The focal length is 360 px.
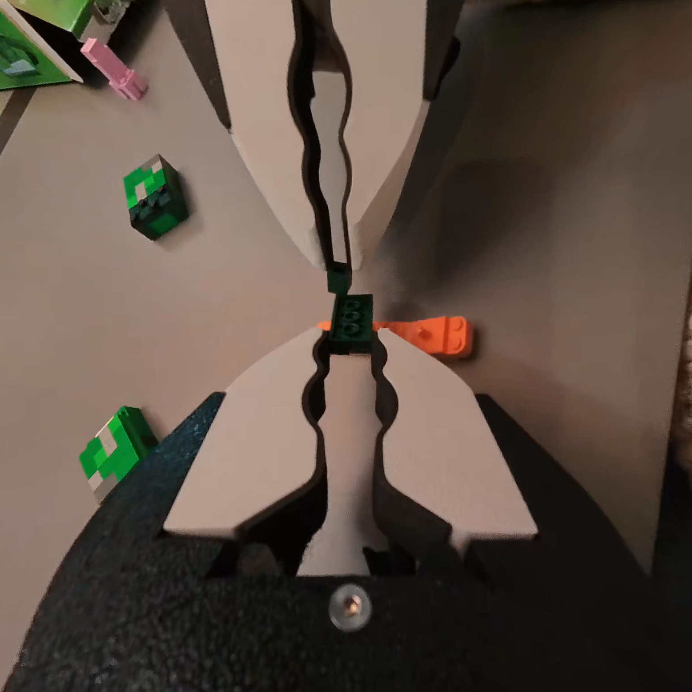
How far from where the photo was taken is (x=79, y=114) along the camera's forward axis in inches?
13.46

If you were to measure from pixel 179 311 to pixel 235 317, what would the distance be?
43 millimetres

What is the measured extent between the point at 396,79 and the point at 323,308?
0.101m

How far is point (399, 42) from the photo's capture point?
10.4 cm

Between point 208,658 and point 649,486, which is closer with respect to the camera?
point 208,658

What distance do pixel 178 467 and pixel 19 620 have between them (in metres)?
0.223

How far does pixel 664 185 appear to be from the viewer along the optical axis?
0.146 metres

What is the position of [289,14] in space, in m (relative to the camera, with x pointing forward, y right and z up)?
(0.106, -0.016, 0.094)

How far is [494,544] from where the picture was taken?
2.37 inches

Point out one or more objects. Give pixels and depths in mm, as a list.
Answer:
- grey table (58,301): 266 mm
- dark green studded plate (351,322): 139 mm
- orange brick separator (432,335): 149 mm

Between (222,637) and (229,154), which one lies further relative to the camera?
(229,154)

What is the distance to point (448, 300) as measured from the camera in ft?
0.534

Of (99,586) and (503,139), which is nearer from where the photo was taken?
(99,586)

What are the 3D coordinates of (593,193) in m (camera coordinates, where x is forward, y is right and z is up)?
(0.155, 0.105, 0.064)

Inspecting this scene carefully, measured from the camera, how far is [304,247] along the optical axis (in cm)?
13.5

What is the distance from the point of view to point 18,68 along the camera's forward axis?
0.369 meters

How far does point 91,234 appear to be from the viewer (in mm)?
276

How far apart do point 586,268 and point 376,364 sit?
3.92 inches
